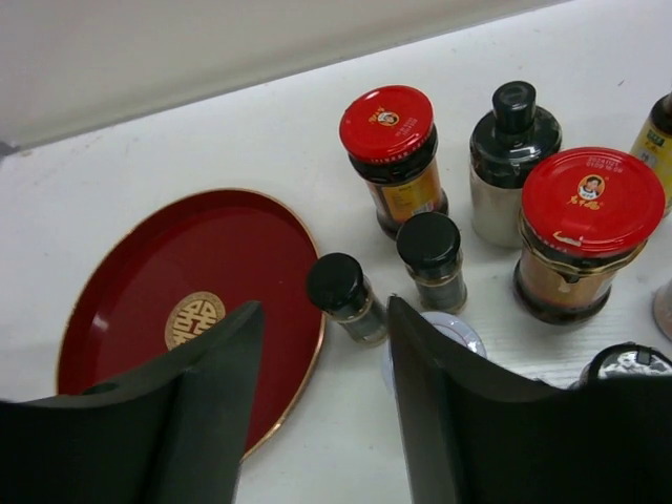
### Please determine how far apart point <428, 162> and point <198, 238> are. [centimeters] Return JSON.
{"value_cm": 29.1}

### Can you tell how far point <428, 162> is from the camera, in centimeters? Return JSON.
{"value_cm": 29.1}

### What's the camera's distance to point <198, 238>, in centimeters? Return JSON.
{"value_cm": 47.2}

